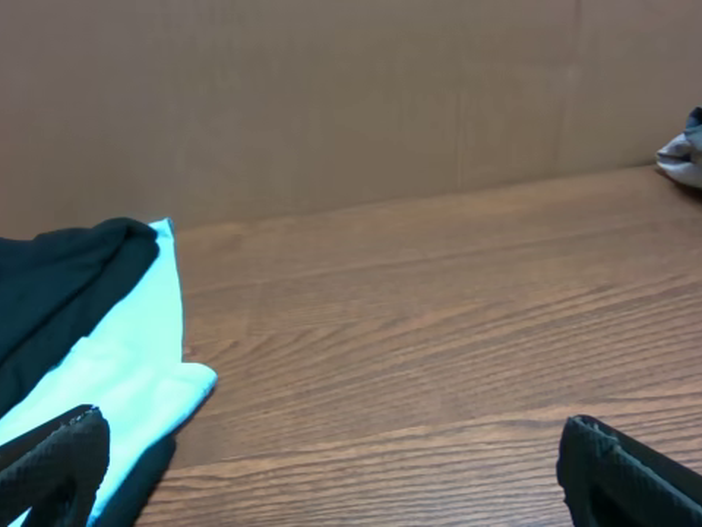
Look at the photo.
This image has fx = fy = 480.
true distance the spot at pixel (x=578, y=242) to the spot at pixel (x=92, y=65): 543 millimetres
line length the spot at pixel (x=209, y=299) to the spot at pixel (x=626, y=457): 421 millimetres
viewer distance to the spot at pixel (x=225, y=379): 358 millimetres
camera range to the spot at pixel (x=626, y=457): 76 millimetres
direct distance the spot at pixel (x=225, y=379)–the spot at pixel (x=372, y=136): 354 millimetres
farther object (the spot at pixel (x=209, y=299) | the spot at pixel (x=372, y=136)): The spot at pixel (x=372, y=136)
